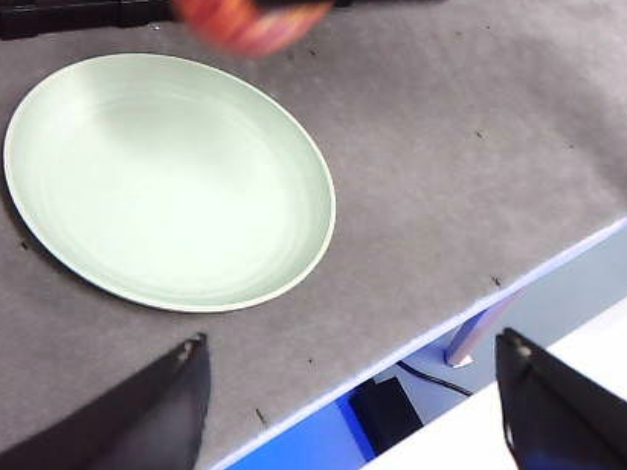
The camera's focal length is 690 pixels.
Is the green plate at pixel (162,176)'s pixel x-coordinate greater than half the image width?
No.
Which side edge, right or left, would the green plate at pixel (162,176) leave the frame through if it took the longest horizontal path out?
Right.
